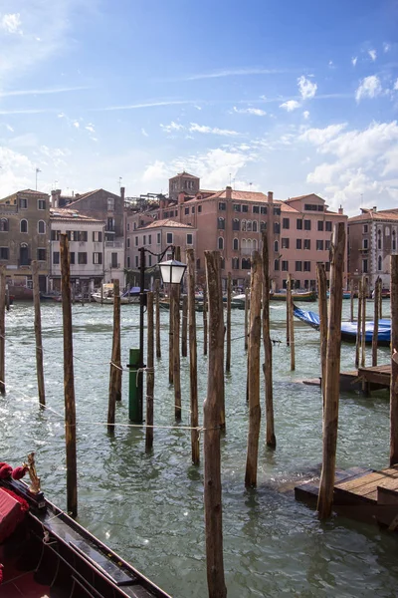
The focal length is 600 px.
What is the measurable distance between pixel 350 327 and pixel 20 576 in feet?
45.6

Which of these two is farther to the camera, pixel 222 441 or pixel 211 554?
pixel 222 441

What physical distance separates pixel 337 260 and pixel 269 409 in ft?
7.89

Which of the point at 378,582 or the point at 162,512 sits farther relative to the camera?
the point at 162,512

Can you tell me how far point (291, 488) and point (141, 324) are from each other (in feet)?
7.84

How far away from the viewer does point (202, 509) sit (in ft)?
16.4

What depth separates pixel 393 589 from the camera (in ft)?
12.5

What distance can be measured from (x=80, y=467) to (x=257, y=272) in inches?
104

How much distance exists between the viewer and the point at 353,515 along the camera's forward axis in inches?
180

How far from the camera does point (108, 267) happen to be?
4050cm

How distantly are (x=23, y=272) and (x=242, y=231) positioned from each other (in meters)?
14.7

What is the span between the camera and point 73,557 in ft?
10.9

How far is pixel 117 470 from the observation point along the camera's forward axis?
234 inches

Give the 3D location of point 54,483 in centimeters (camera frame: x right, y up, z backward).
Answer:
(-134, -171, -559)

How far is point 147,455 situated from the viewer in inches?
250

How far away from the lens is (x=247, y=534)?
4.54m

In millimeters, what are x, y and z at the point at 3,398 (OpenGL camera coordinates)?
(-2965, -1501, -9156)

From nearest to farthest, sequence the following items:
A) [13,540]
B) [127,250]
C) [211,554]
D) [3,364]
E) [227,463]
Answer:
1. [211,554]
2. [13,540]
3. [227,463]
4. [3,364]
5. [127,250]

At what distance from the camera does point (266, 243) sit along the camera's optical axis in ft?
21.6

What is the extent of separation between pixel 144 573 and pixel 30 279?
35.5m

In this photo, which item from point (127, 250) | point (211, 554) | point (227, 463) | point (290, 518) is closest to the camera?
point (211, 554)

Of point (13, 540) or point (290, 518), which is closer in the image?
point (13, 540)

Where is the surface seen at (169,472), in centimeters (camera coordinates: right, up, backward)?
(-28, -168, -583)
